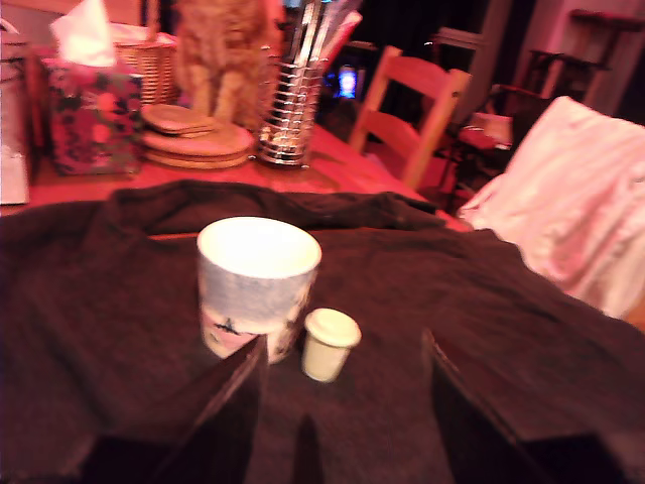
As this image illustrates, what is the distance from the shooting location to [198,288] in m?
0.382

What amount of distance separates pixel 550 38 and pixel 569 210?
2.449 metres

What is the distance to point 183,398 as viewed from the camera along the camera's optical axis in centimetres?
9.1

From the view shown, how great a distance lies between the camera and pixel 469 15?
8.315 ft

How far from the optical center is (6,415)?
24.8 centimetres

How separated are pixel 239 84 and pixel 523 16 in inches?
97.43

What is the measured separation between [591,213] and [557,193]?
0.067 m

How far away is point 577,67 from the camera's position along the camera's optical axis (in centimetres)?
256.6

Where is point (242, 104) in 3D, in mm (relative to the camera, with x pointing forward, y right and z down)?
(759, -139, -236)

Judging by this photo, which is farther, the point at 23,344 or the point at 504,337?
the point at 504,337

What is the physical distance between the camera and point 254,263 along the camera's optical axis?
1.157 feet

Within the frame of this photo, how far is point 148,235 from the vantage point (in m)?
0.442

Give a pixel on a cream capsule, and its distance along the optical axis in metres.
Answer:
[330, 344], 0.298 metres

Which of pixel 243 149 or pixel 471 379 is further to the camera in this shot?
pixel 243 149

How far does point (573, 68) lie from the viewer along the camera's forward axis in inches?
101.64

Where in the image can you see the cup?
[257,283]

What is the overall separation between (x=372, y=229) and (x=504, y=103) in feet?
8.641

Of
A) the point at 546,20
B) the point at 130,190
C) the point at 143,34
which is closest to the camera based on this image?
the point at 130,190

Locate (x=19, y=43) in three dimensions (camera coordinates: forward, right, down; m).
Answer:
(0.485, -0.327, -0.216)
